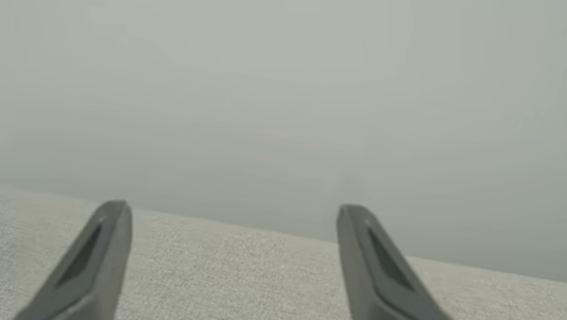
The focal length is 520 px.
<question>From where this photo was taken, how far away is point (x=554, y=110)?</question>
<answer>0.525 m</answer>
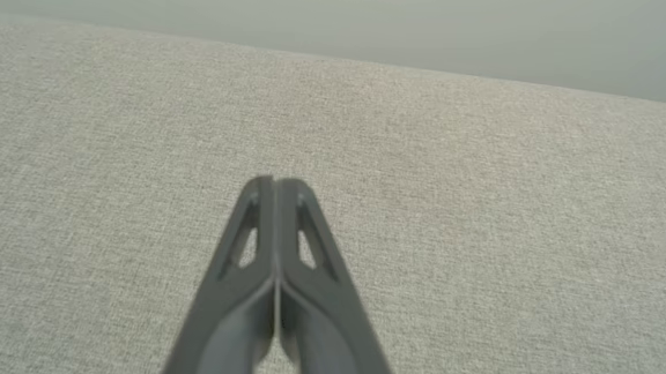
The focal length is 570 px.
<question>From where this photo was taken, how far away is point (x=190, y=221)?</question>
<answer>0.283 m</answer>
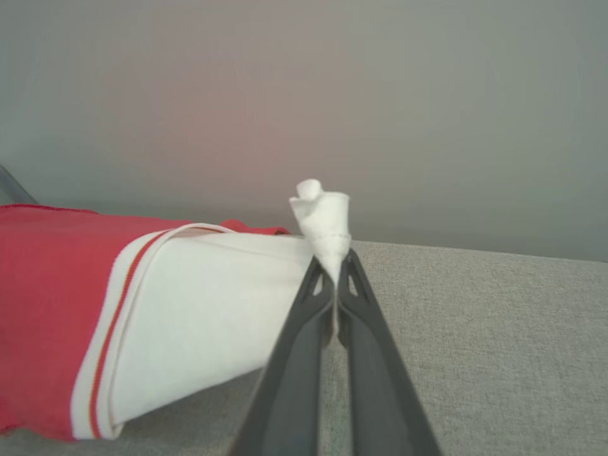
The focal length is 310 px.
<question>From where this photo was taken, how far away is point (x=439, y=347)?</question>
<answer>0.193 m</answer>
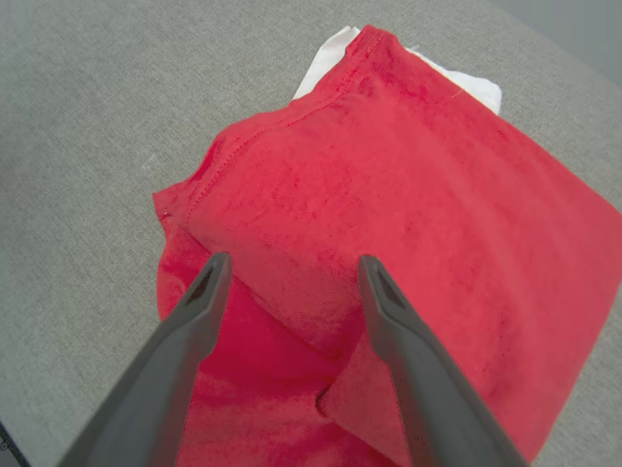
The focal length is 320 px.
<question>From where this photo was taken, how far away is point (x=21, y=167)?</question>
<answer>0.187 m</answer>
